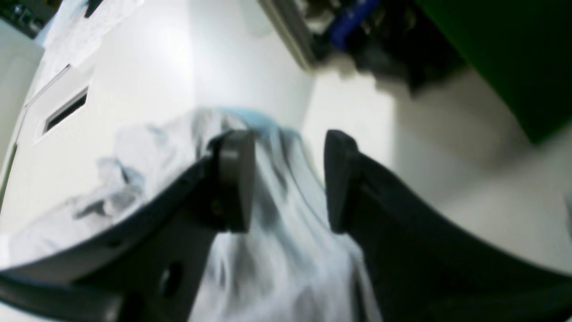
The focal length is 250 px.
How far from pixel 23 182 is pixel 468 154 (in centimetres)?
87.5

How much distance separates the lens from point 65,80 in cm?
66.2

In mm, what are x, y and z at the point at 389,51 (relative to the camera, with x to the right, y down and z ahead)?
(101, -108, 241)

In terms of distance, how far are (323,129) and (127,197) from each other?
31.4 cm

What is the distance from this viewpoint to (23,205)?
54.1 cm

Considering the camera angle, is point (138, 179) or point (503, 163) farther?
point (138, 179)

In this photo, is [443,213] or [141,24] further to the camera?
[141,24]

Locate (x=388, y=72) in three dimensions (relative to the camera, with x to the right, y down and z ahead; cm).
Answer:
(10.3, -9.0, 24.8)

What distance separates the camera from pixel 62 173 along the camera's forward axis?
50.2 cm

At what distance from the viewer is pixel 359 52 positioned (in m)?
0.262

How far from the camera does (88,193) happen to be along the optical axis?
428 millimetres

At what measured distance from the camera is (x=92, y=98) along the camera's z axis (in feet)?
1.814

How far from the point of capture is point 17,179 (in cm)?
60.3

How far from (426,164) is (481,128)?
52 mm

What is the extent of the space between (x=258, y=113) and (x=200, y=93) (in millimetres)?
125

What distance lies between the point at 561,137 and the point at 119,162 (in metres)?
0.540

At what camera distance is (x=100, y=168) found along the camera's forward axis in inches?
17.02

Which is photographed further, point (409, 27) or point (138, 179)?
point (138, 179)

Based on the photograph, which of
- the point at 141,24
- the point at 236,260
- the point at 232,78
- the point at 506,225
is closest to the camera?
the point at 506,225

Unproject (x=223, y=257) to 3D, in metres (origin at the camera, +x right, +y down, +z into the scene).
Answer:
(-0.067, 0.102, 0.260)

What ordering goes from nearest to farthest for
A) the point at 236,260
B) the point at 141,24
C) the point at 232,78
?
the point at 236,260 → the point at 232,78 → the point at 141,24

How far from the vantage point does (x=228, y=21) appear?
40.9 centimetres

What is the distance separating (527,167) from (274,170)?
0.216 m
